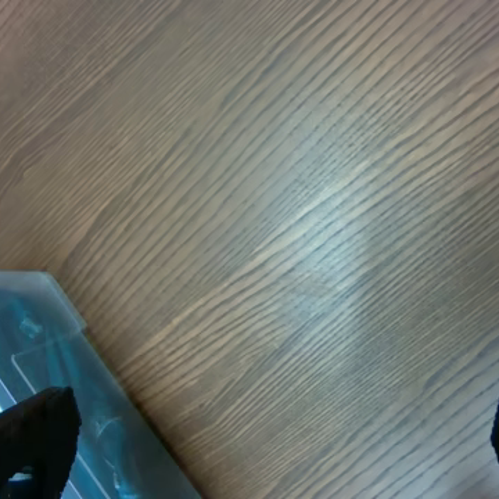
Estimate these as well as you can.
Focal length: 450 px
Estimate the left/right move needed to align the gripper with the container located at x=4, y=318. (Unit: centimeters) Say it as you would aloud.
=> Left by twenty-two centimetres
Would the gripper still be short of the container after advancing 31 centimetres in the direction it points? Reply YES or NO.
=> NO
